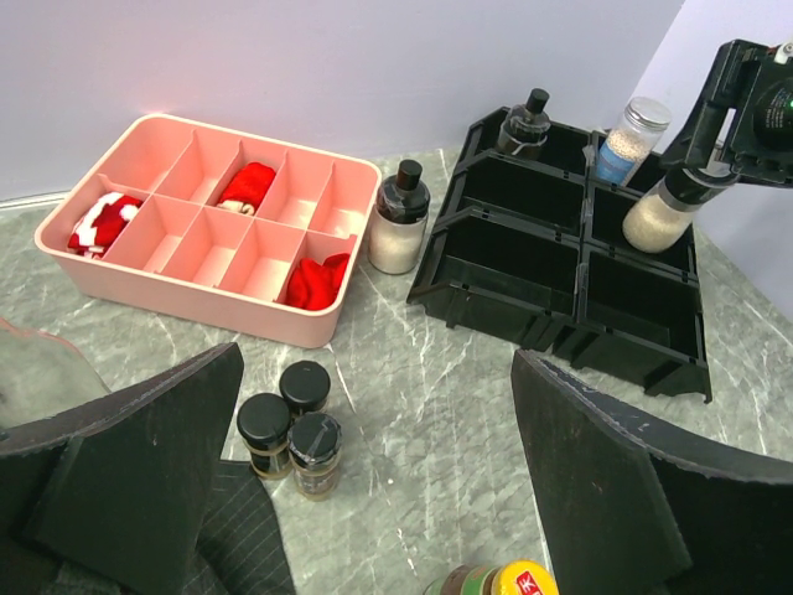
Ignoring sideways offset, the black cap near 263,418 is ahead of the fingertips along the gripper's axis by 8.2 centimeters.
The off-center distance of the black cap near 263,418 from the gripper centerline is 9.5 centimeters to the left.
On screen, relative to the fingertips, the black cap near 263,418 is lower.
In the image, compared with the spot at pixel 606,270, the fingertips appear lower.
